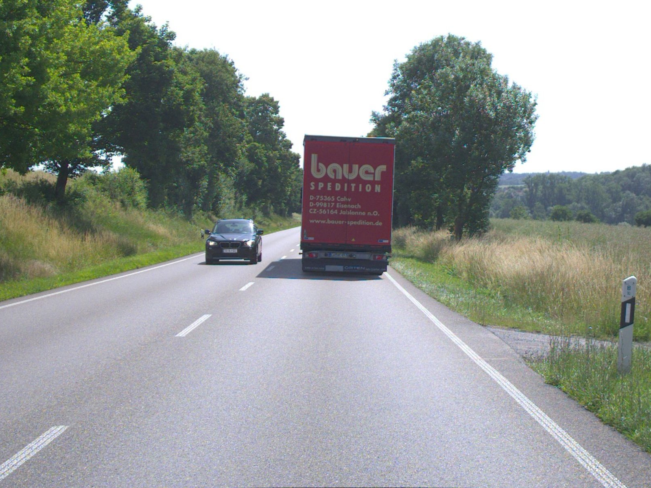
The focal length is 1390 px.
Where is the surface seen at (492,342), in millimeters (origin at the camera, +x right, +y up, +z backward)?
(2164, -1274, -18064)

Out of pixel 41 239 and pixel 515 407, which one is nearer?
pixel 515 407

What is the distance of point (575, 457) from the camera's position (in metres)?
9.02

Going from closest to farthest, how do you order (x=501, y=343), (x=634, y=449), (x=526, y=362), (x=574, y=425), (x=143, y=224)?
1. (x=634, y=449)
2. (x=574, y=425)
3. (x=526, y=362)
4. (x=501, y=343)
5. (x=143, y=224)

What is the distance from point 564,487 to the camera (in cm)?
806

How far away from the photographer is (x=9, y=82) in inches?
1103

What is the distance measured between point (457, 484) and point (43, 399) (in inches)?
190

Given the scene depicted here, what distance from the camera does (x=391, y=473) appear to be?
843 cm

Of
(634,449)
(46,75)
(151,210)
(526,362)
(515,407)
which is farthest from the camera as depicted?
(151,210)

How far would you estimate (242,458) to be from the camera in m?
8.96

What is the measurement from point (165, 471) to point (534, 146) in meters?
52.8

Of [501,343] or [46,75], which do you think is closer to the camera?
[501,343]

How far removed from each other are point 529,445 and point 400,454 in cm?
97

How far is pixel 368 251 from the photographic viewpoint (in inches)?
1637

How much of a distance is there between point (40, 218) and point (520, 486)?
40943mm

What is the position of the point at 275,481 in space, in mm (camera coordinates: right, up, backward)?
(-290, -1376, -8137)

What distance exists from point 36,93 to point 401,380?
18.5 meters

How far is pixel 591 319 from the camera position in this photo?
2168 centimetres

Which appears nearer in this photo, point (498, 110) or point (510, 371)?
point (510, 371)

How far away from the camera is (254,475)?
27.2 feet

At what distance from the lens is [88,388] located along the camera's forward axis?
12.5 m

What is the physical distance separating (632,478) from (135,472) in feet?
9.82

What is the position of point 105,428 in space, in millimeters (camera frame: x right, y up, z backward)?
(-1603, -1331, -10181)
